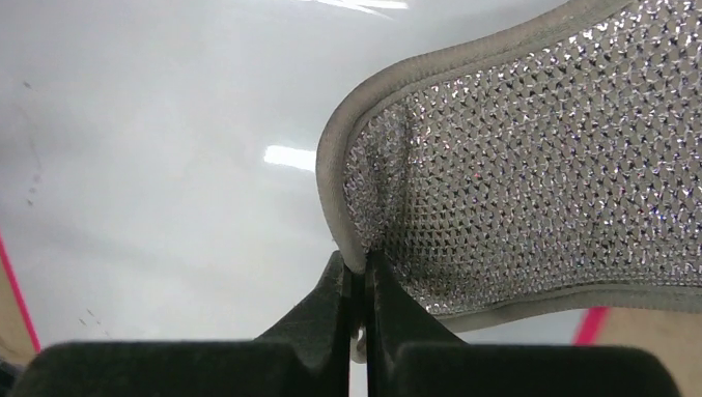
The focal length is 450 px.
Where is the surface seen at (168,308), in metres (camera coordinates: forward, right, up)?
(0.225, -0.091, -0.055)

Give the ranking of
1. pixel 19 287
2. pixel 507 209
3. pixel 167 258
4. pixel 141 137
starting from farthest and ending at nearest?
1. pixel 19 287
2. pixel 167 258
3. pixel 141 137
4. pixel 507 209

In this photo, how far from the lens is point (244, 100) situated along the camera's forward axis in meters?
0.16

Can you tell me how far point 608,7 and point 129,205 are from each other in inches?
7.68

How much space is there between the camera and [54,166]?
21.4 cm

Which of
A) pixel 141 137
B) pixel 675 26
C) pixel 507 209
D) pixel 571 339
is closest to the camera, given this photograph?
pixel 675 26

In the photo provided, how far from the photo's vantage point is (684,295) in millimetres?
121

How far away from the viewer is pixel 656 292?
0.12 metres

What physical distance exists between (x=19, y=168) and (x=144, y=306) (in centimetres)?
9.1

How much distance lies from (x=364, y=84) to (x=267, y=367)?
0.10m

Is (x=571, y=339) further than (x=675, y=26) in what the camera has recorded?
Yes

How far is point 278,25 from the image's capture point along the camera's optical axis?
143mm

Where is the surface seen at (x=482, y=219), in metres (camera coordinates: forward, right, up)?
(0.129, 0.038, -0.006)

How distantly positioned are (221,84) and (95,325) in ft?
0.59

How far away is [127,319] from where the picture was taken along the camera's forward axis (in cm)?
24.3

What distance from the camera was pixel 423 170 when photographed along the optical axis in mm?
127

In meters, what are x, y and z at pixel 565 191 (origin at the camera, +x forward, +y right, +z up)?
(0.119, 0.058, 0.002)

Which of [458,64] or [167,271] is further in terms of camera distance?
[167,271]

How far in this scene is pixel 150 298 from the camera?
0.23 meters

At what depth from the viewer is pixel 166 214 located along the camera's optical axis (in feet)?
0.65

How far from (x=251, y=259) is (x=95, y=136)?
85 mm

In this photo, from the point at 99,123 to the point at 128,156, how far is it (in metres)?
0.02

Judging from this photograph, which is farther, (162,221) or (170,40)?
(162,221)
